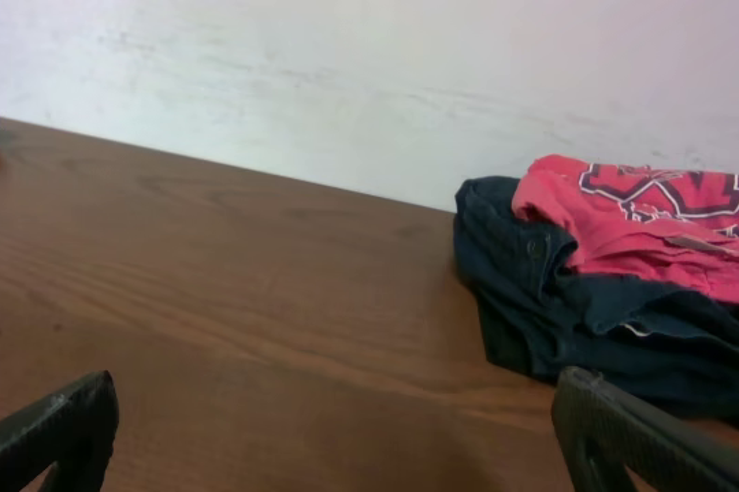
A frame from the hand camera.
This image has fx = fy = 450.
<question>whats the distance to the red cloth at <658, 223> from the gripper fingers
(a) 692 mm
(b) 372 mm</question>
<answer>b</answer>
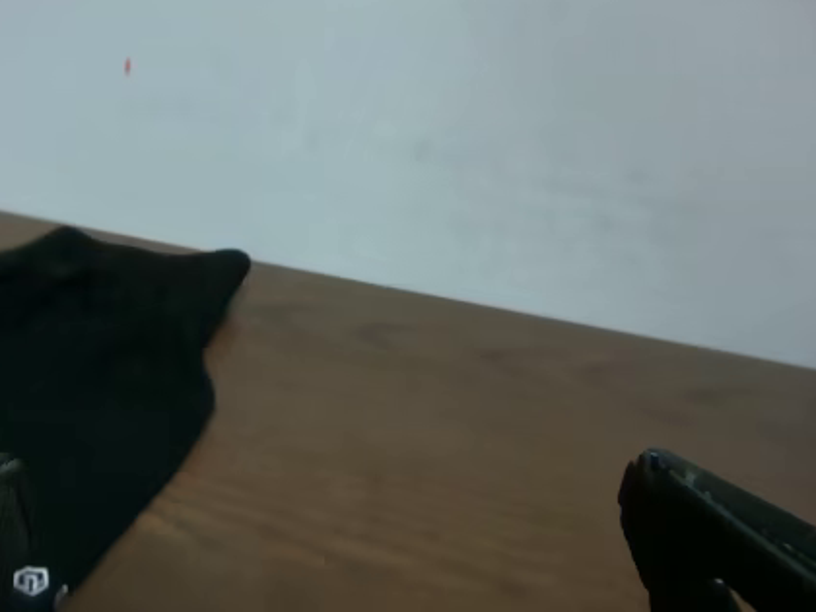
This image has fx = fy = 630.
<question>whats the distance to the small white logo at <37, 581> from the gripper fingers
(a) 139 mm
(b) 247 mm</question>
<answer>b</answer>
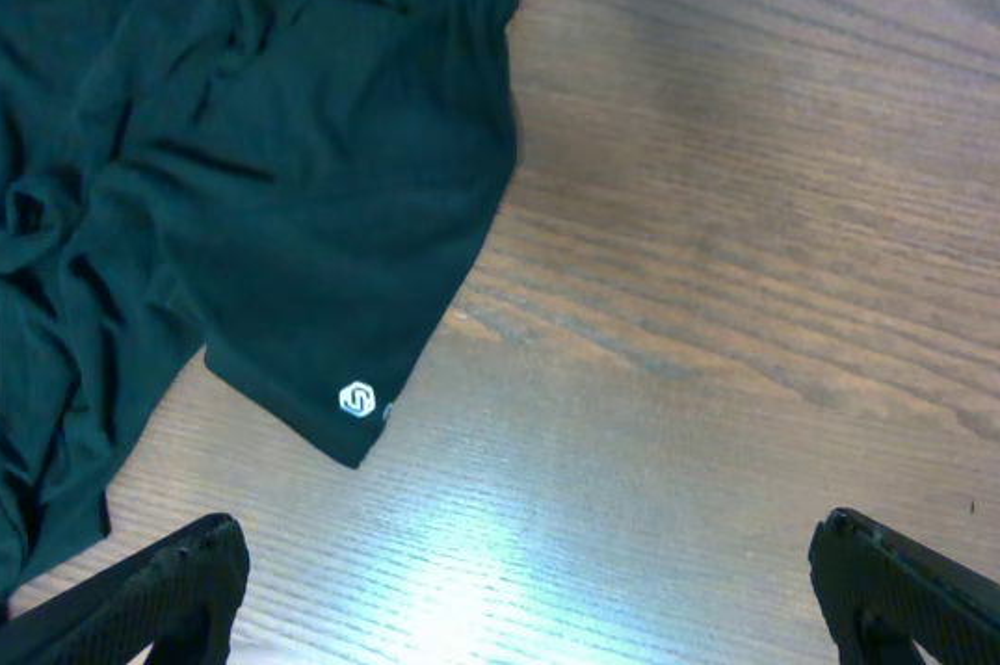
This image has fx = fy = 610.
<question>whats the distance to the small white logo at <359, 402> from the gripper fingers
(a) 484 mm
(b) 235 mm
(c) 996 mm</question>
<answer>b</answer>
